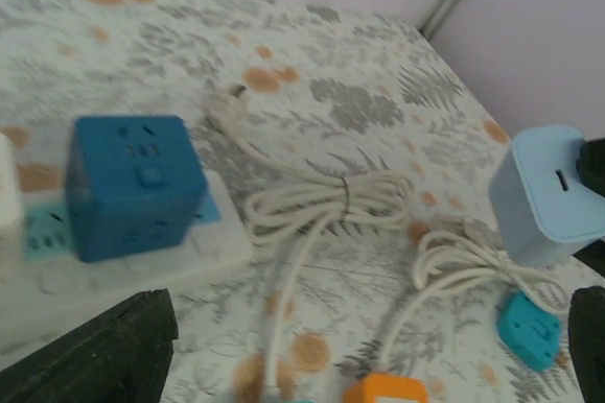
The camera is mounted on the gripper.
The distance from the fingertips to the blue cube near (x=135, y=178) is 184 millimeters.
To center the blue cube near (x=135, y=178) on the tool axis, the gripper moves 120 millimeters to the left and 40 millimeters down.
